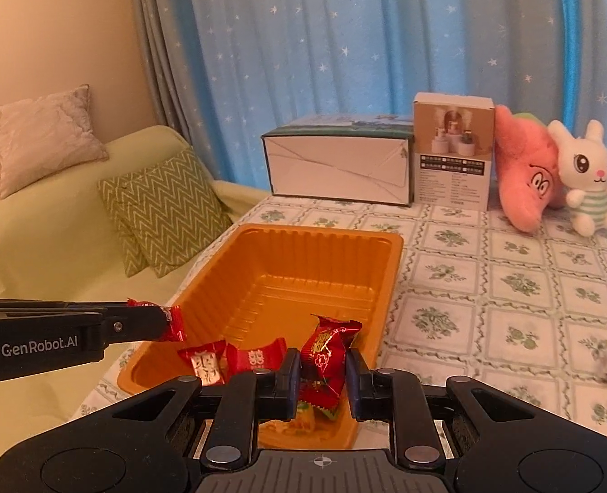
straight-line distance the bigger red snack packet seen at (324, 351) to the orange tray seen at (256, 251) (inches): 12.8
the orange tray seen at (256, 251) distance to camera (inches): 17.7
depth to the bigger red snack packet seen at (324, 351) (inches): 5.3
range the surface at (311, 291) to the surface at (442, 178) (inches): 12.0
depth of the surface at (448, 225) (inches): 19.7
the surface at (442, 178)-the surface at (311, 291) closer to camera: surface at (311, 291)
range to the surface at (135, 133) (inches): 49.9
